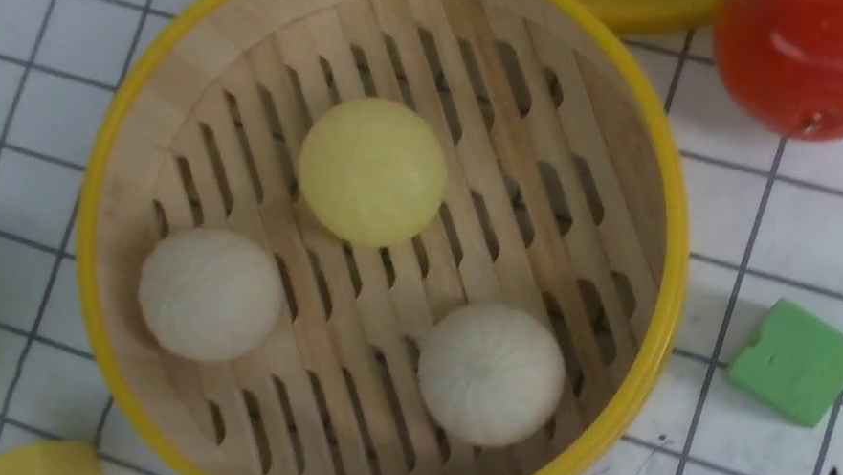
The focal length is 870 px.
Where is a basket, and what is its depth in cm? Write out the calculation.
Position in the image: (292, 430)
Endpoints: (78, 261), (686, 261)
Size in the image = 686 − 78 = 608 px
Actual size ≈ 22.1 cm
Depth = focal length × actual size ÷ size in the image = 870 × 22.1 ÷ 608 = 31.6 cm
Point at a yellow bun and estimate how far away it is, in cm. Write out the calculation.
Position in the image: (373, 171)
Endpoints: (331, 109), (414, 234)
Size in the image = √((414 − 331)² + (234 − 109)²) = 150 px
Actual size ≈ 5.4 cm
Depth = focal length × actual size ÷ size in the image = 870 × 5.4 ÷ 150 = 31.3 cm
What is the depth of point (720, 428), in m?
0.343
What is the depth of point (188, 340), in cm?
31.9
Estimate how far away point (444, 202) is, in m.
0.345
